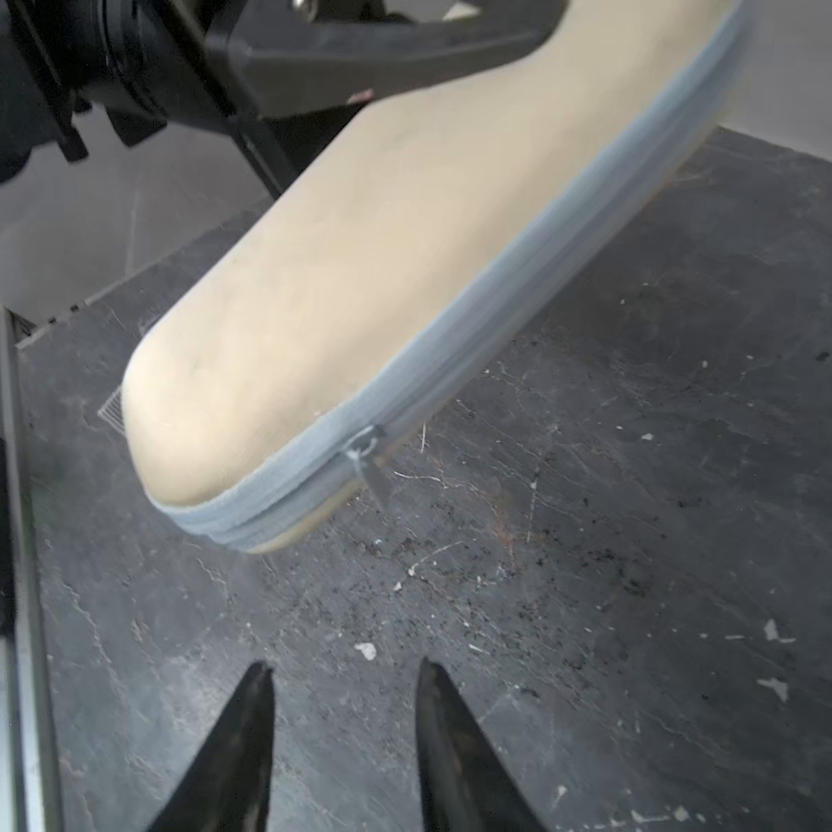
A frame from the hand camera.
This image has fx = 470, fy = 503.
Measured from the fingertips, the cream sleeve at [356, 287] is 7.9cm away.
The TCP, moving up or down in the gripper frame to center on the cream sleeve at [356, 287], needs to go 6.5cm up.
